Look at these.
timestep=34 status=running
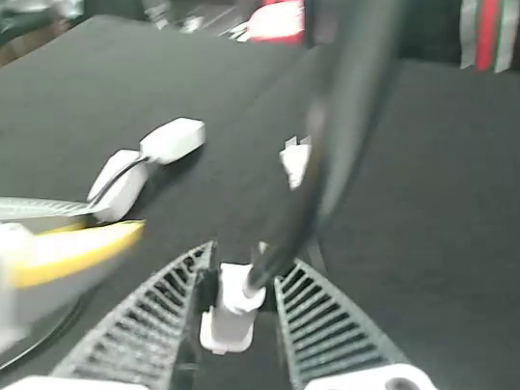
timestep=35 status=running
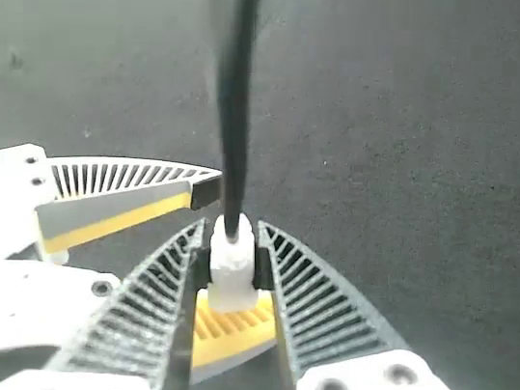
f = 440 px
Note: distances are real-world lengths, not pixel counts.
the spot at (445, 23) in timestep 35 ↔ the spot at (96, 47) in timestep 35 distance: 12.3in
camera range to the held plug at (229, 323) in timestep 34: 4.8in
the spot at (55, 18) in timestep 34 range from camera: 51.7in
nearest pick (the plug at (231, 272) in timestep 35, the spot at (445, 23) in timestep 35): The plug at (231, 272) in timestep 35
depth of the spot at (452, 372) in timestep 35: 7.7in
